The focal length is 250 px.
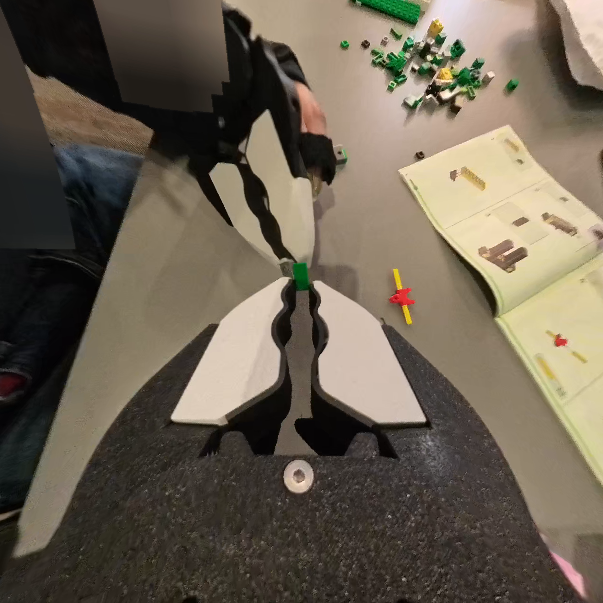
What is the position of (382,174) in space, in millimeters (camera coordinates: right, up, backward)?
(91, 142, -282)

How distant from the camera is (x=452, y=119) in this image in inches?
12.32

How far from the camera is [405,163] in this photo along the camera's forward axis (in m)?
0.290

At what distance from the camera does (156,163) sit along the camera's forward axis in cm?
25.0

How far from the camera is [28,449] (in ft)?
0.782

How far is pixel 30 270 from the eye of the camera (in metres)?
0.232

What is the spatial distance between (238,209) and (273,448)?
7.45 inches

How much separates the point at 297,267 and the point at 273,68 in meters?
0.105

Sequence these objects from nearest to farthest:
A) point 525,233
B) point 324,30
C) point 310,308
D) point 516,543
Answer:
point 516,543 → point 310,308 → point 525,233 → point 324,30

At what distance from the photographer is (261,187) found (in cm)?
18.1

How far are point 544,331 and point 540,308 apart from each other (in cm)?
2.4

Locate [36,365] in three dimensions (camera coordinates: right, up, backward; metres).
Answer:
(-0.244, -0.059, -0.233)

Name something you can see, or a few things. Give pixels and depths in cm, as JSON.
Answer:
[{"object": "pale green booklet", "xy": [528, 260], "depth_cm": 26.0}, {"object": "yellow rod", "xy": [406, 313], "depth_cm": 24.3}, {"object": "plain grey bench", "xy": [359, 202], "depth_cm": 27.1}]

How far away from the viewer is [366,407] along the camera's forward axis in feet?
0.218

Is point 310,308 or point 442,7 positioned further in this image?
point 442,7

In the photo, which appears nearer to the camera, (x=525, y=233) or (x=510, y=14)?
(x=525, y=233)

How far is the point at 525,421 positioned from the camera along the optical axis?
0.242 meters

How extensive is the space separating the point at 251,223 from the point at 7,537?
1.089 ft
